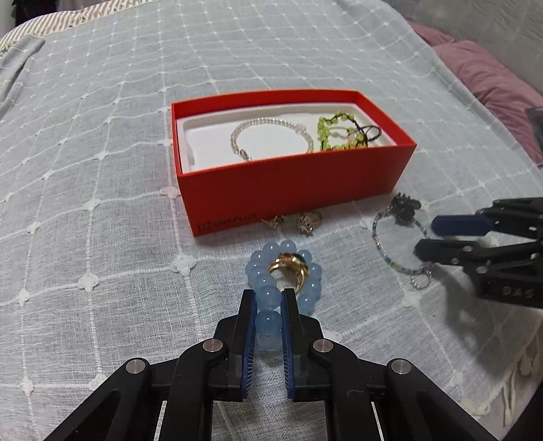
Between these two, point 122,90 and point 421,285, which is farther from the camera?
point 122,90

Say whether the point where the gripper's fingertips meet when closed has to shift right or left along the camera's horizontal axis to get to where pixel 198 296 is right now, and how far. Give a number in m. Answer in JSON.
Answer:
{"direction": "left", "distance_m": 0.043}

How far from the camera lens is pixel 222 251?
15.6 centimetres

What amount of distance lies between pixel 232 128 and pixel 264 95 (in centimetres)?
4.0

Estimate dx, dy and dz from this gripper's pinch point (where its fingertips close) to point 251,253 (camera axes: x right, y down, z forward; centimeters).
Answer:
(-1.3, -1.7, 2.7)

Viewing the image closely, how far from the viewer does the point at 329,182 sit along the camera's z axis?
163 millimetres

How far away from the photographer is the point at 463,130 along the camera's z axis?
1.069ft

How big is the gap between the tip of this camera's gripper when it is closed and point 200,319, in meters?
0.045

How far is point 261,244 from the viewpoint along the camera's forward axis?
16.2 centimetres

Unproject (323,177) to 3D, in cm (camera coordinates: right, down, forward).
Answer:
(3.5, -3.2, 15.6)

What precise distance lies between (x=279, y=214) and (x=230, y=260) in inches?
1.90

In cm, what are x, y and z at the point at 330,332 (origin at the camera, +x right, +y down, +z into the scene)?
(3.5, 6.3, 13.2)

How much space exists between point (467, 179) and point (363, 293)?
0.893 ft

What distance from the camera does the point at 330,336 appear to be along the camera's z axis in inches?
5.14

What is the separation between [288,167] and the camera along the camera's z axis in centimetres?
13.7

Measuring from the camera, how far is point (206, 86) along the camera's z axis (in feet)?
0.924

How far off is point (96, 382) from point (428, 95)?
2.026ft

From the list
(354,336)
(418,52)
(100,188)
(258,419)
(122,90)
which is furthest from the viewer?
(418,52)

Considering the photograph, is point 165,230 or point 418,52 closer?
point 165,230

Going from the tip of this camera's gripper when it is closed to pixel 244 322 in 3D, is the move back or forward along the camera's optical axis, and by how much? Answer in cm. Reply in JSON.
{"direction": "back", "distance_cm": 4.3}

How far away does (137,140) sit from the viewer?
215 millimetres

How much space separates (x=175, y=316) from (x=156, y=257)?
0.043 meters

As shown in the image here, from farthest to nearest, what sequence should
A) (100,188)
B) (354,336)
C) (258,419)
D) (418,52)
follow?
1. (418,52)
2. (100,188)
3. (354,336)
4. (258,419)

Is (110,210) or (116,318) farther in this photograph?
(110,210)

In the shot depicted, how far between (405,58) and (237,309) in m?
0.613

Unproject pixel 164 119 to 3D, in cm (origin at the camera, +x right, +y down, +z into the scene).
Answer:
(-12.2, -12.3, 23.8)

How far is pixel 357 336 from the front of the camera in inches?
5.16
